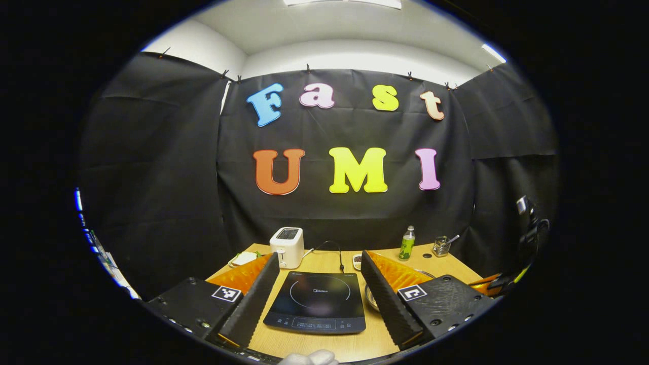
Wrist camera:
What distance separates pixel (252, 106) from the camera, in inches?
34.8 inches
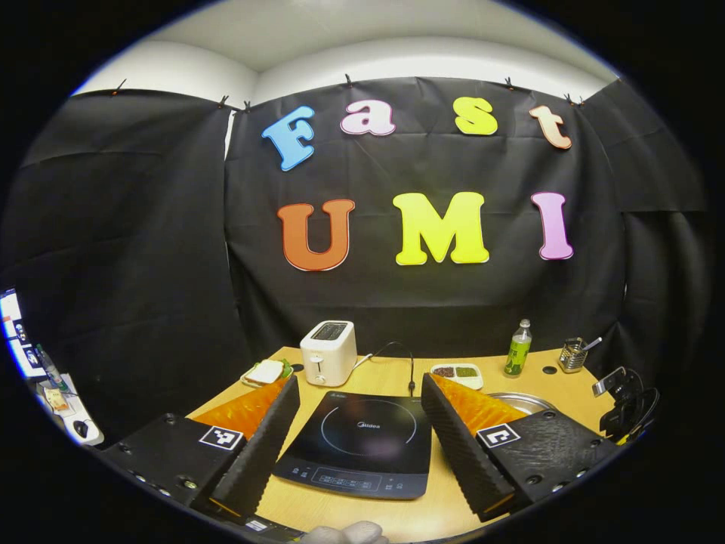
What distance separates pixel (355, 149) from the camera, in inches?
31.9 inches
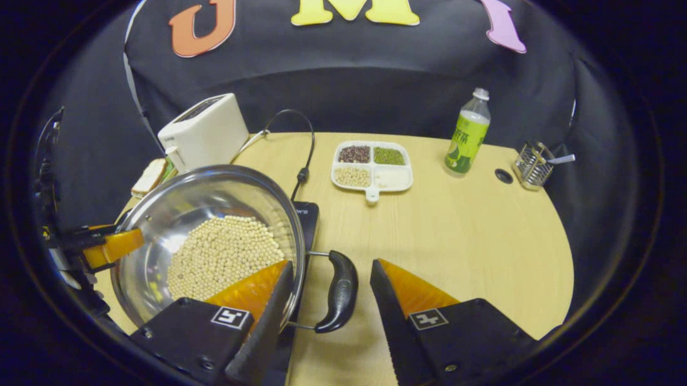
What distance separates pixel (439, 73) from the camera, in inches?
17.2 inches
